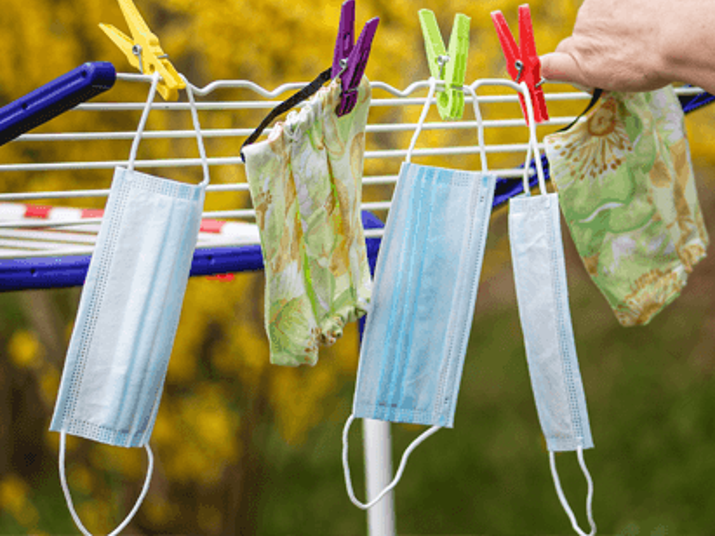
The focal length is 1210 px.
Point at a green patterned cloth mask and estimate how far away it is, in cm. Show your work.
Location: (310, 225)
Endpoints: (307, 361), (320, 89)
Size in the image = sqrt((320 - 307)^2 + (361 - 89)^2) = 272 px
True size: about 17.1 cm
Depth = focal length * true size / size in the image = 1210 * 17.1 / 272 = 76.1 cm
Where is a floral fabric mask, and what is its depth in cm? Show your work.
Location: (630, 199)
Endpoints: (614, 93), (648, 321)
Size in the image = sqrt((648 - 614)^2 + (321 - 93)^2) = 231 px
True size: about 16.9 cm
Depth = focal length * true size / size in the image = 1210 * 16.9 / 231 = 88.5 cm
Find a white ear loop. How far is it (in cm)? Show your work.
Location: (531, 145)
Endpoints: (524, 80), (543, 195)
Size in the image = sqrt((543 - 524)^2 + (195 - 80)^2) = 117 px
True size: about 7.7 cm
Depth = focal length * true size / size in the image = 1210 * 7.7 / 117 = 79.6 cm
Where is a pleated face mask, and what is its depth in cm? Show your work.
Location: (423, 300)
Endpoints: (371, 505), (475, 98)
Size in the image = sqrt((475 - 371)^2 + (505 - 98)^2) = 420 px
True size: about 27.1 cm
Depth = focal length * true size / size in the image = 1210 * 27.1 / 420 = 78.1 cm
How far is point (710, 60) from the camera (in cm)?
75.2
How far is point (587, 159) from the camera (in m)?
0.86
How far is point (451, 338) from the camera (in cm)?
78.4
